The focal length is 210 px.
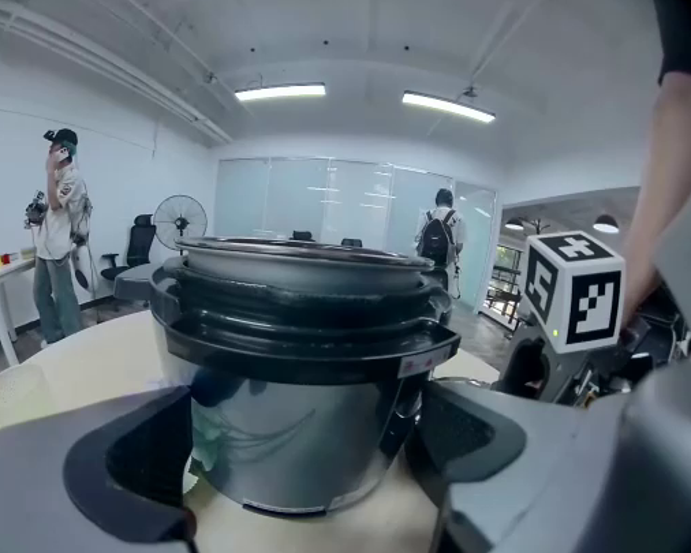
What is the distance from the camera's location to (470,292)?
13.514 feet

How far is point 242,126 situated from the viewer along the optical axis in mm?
3447

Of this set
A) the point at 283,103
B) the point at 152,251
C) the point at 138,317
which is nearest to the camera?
the point at 138,317

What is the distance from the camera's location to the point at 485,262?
13.026 ft

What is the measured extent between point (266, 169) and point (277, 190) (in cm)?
49.2

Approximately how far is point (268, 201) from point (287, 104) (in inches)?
81.44

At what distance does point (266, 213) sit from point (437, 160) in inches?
136.37

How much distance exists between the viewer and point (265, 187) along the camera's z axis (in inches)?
145.16

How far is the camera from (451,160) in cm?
362.0

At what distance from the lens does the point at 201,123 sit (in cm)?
253.0

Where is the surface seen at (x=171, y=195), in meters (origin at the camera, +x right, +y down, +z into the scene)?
(-2.891, -1.443, 2.663)

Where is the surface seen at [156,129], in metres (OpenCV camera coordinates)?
(-2.843, -2.423, 2.045)

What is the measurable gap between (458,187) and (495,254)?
1552 millimetres

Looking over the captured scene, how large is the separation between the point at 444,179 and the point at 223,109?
471.6 cm

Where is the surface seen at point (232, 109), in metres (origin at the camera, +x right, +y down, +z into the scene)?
(-2.214, -3.563, 3.279)

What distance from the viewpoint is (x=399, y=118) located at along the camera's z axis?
3458 mm

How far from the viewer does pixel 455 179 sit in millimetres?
3688

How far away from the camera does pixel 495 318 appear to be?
3.797 m

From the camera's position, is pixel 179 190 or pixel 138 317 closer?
pixel 138 317

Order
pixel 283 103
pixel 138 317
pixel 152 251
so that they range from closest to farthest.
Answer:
pixel 138 317 < pixel 152 251 < pixel 283 103

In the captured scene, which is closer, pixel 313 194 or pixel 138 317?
pixel 138 317

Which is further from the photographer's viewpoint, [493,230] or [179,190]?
[493,230]

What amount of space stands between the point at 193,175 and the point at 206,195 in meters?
0.531
